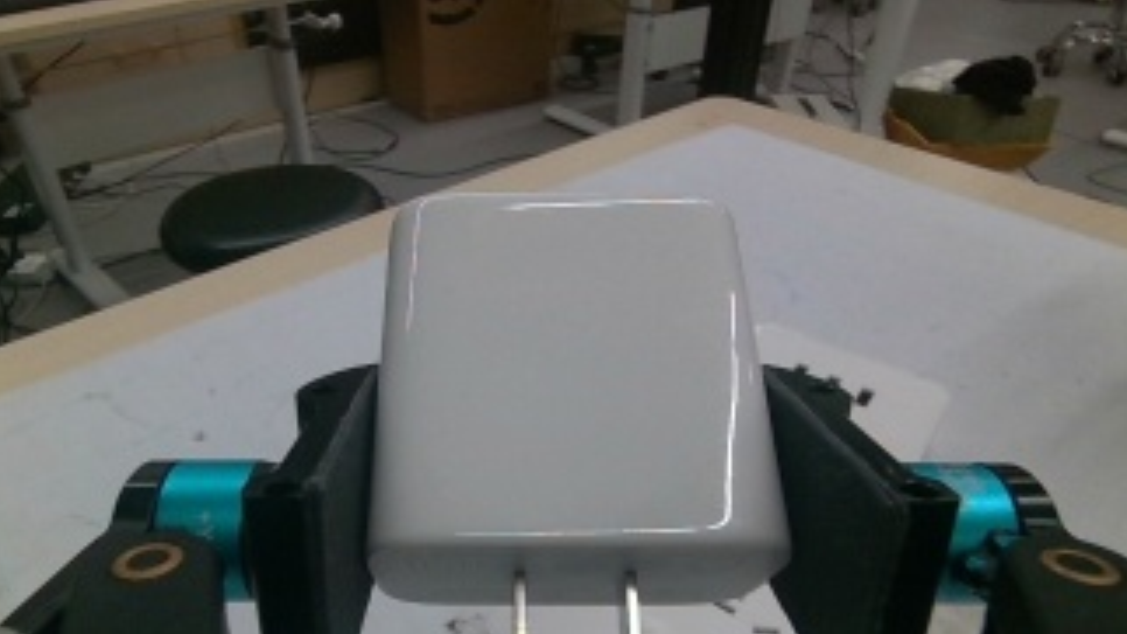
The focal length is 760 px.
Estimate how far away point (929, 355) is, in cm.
38.6
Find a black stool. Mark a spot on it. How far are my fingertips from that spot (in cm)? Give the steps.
Where the fingertips would meet: at (562, 467), depth: about 11.4 cm
Black stool: at (257, 208), depth: about 104.6 cm
Forward = object depth - fingertip depth = 104.6 - 11.4 = 93.2 cm
Right of the fingertips: about -34.1 cm
Down from the fingertips: about -29.5 cm
Distance = sqrt(forward^2 + right^2 + down^2) = sqrt(93.2^2 + (-34.1)^2 + (-29.5)^2) = 103.5 cm
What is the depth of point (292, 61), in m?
1.706
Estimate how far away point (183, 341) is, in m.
0.398
